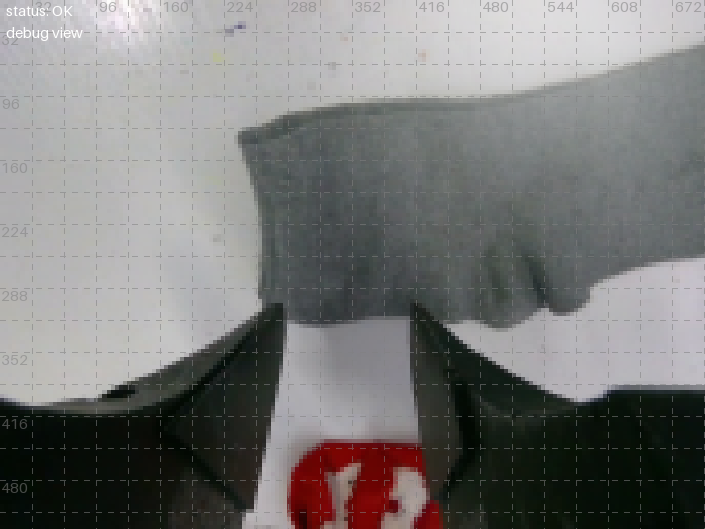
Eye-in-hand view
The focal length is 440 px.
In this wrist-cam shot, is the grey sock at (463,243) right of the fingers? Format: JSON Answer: {"value": true}
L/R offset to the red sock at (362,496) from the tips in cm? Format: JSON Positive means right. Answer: {"right_cm": 0.6}
